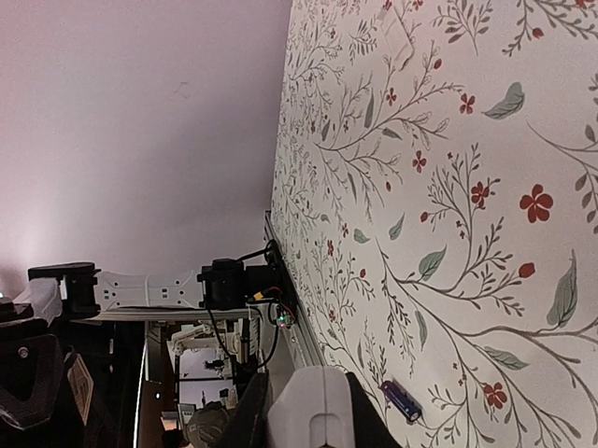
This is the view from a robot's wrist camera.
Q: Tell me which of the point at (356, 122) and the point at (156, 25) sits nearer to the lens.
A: the point at (356, 122)
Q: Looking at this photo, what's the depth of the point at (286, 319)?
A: 19.7 inches
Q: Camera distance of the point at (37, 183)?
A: 22.9 inches
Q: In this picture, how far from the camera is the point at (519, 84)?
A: 4.4 inches
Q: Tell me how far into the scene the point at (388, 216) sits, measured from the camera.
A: 9.2 inches
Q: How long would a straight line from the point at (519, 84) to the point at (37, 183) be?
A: 34.2 inches
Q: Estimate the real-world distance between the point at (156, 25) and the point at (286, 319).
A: 24.2 inches
